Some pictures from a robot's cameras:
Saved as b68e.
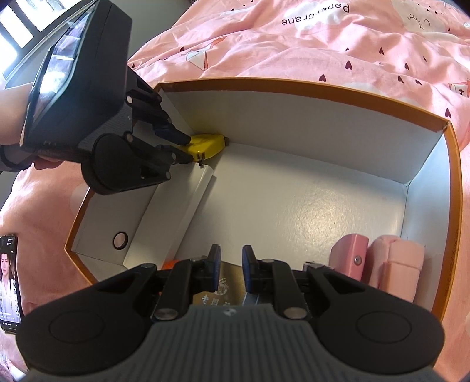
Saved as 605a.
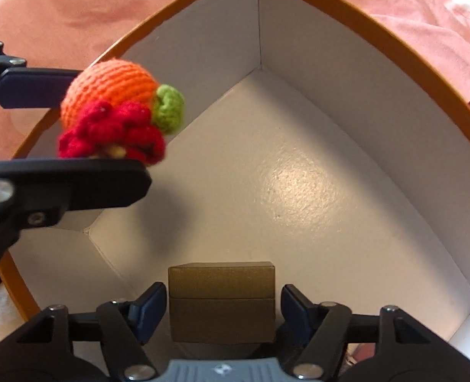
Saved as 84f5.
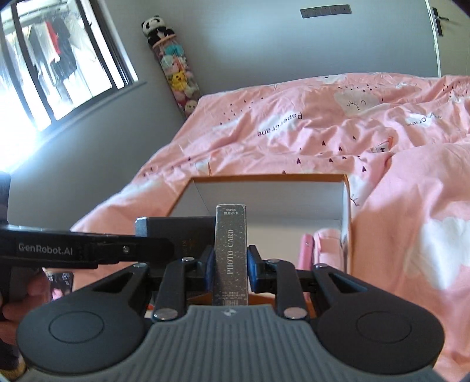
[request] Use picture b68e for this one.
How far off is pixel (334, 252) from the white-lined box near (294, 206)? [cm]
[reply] 7.5
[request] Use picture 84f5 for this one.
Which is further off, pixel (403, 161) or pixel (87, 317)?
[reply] pixel (403, 161)
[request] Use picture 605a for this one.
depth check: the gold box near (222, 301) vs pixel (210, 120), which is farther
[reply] pixel (210, 120)
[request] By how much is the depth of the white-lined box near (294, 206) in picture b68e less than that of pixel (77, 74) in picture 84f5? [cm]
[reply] 106.1
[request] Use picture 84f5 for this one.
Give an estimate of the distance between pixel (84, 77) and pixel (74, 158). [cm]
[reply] 77.1
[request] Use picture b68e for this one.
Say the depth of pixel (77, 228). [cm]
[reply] 17.9
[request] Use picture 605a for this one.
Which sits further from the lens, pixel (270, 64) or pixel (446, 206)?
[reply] pixel (270, 64)
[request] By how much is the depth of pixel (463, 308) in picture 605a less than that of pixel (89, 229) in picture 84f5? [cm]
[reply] 23.7
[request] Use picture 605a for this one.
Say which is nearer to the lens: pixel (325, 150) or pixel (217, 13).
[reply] pixel (217, 13)
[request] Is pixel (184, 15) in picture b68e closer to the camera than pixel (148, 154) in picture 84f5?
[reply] Yes
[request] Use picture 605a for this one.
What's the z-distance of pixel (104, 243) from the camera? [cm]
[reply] 21.5
